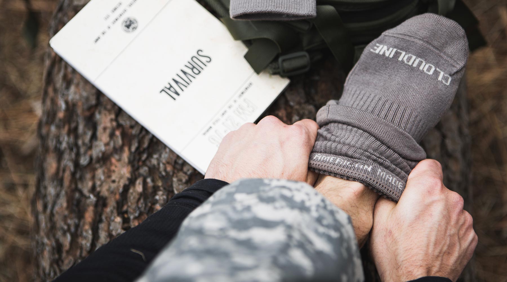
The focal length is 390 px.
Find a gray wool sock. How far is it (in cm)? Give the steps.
Position in the image: (391, 103)
Opposite edges: (342, 178), (449, 20)
Size in the image = sqrt((449 - 342)**2 + (178 - 20)**2) = 191 px
Actual size ~ 22.4 cm
Distance = focal length * actual size / size in the image = 390 * 22.4 / 191 = 45.7 cm
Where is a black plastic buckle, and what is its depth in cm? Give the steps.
Position in the image: (292, 57)
Opposite edges: (279, 68), (309, 59)
Size in the image = sqrt((309 - 279)**2 + (68 - 59)**2) = 31 px
Actual size ~ 3.9 cm
Distance = focal length * actual size / size in the image = 390 * 3.9 / 31 = 49.1 cm
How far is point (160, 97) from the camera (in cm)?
48.7
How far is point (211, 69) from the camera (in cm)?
49.6
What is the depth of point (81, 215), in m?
0.497
